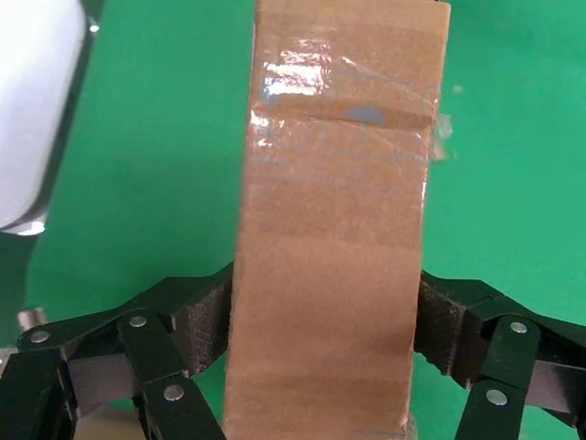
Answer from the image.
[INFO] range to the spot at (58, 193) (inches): 16.5
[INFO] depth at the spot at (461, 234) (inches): 16.1
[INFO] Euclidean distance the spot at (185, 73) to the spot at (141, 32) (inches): 2.2
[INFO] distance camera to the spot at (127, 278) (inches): 16.2
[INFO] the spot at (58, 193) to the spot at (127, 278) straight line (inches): 3.9
